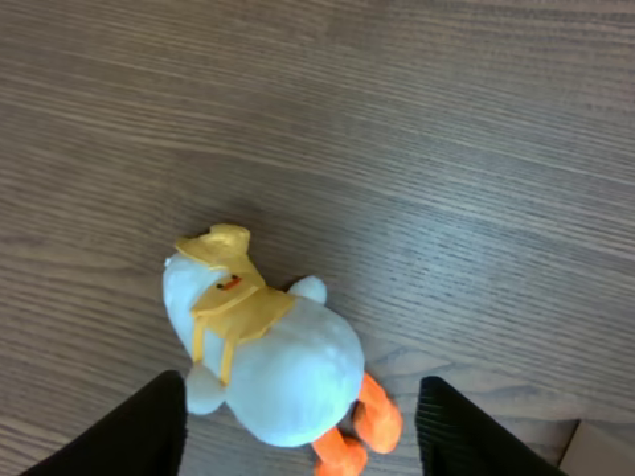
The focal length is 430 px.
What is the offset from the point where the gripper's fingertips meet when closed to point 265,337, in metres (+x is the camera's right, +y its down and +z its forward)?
(-0.021, 0.014, 0.109)

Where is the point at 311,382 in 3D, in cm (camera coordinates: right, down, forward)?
(-0.3, 6.7, 19.8)

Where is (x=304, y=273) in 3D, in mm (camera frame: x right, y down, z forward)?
(-8, 22, 274)

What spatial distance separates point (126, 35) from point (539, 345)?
331 millimetres

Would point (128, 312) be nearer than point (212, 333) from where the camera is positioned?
No

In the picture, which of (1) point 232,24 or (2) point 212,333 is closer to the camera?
(2) point 212,333

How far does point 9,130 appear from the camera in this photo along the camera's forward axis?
0.917ft

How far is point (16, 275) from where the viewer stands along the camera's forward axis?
0.28 meters

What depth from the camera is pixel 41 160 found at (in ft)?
0.92

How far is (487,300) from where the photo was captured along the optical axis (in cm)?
27.0

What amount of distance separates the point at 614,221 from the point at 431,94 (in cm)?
13.7

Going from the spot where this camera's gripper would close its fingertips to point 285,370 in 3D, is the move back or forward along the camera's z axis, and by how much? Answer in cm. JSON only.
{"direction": "forward", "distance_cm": 10.2}

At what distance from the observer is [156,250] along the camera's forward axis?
0.28 meters

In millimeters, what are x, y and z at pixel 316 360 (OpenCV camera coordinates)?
(-1, 57, 201)

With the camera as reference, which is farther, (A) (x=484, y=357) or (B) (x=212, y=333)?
(A) (x=484, y=357)

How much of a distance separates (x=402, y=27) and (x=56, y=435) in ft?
1.15

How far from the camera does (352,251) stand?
0.27 metres

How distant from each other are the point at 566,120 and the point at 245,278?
217 millimetres

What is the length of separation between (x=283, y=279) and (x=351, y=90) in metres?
0.13

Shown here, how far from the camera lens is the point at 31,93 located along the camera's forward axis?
0.915ft

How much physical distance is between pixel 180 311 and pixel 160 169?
101 millimetres

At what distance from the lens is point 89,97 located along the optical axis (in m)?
0.28

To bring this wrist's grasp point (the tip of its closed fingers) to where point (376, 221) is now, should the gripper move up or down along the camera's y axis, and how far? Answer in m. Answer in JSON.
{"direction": "up", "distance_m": 0.044}

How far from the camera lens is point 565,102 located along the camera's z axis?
0.878 feet

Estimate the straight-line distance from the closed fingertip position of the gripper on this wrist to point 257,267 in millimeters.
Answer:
184
